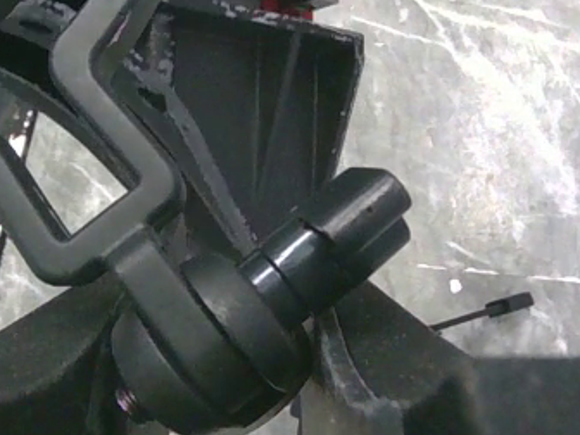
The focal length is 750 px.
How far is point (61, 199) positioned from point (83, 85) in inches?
13.30

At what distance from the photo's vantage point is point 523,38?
413 mm

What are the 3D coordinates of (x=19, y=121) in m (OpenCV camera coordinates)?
(-0.166, -0.059, 0.452)

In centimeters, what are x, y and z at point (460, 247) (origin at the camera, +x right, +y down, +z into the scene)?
(8.7, 1.5, 39.2)

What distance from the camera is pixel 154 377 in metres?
0.094

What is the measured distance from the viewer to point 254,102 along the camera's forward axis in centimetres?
20.3

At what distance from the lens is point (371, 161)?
1.348 ft

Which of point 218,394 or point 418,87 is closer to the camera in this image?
point 218,394

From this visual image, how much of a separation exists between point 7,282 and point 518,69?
311 millimetres

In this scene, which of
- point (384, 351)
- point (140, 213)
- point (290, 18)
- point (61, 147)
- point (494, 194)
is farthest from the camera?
point (61, 147)

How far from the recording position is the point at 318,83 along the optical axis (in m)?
0.215

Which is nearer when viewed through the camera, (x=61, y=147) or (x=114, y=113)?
(x=114, y=113)

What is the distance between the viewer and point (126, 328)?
0.093m

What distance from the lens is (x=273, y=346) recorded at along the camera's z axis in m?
0.097

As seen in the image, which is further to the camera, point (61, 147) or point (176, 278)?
point (61, 147)

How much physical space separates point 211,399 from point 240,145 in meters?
0.114

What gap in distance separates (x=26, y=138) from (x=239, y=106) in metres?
0.291

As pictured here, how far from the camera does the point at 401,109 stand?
1.363 feet

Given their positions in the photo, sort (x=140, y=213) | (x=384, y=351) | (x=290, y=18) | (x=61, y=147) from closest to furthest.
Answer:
(x=384, y=351) < (x=140, y=213) < (x=290, y=18) < (x=61, y=147)

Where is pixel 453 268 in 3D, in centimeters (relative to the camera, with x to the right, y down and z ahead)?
(8.3, 2.5, 39.0)

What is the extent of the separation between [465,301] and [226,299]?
12.05 inches

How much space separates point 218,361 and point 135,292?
0.53 inches

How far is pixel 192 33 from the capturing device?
0.185 m
